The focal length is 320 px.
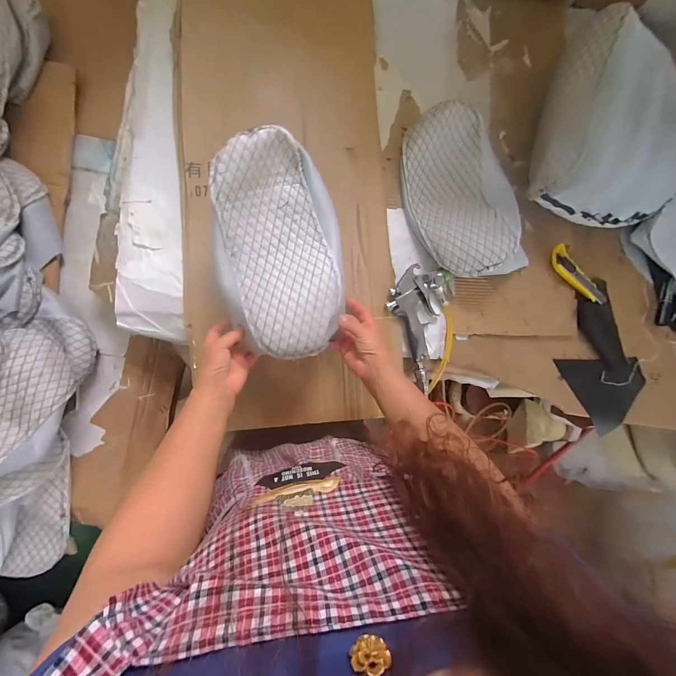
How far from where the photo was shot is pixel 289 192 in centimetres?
48.8

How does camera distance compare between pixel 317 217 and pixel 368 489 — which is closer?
pixel 368 489

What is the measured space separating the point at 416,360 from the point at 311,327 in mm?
236

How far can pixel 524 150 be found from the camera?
664 mm

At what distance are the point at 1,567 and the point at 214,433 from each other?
22.54 inches

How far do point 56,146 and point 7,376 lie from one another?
0.458 meters

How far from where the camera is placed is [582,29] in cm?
53.3

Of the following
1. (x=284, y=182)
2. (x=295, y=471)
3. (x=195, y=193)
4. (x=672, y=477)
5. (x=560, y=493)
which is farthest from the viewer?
(x=560, y=493)

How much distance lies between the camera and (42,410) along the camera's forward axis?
501 millimetres

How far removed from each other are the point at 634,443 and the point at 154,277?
1578 mm

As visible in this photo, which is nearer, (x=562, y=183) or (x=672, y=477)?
(x=562, y=183)

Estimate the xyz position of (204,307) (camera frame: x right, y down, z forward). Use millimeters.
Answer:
(-230, -53, 551)

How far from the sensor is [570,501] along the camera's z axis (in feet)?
4.334

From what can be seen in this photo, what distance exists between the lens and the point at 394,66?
0.628 m

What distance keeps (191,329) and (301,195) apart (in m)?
0.291

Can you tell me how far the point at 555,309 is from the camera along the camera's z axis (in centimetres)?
61.8

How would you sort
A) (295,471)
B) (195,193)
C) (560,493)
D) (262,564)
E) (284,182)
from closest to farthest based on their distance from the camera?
(262,564) < (295,471) < (284,182) < (195,193) < (560,493)

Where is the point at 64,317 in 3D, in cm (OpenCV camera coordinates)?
(-49.1, -3.7, 57.3)

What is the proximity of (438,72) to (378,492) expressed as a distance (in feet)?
2.510

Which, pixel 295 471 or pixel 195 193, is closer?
pixel 295 471

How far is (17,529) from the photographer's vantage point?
58.6cm

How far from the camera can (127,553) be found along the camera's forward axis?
0.289m

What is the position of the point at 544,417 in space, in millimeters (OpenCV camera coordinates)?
(743, 286, 1147)
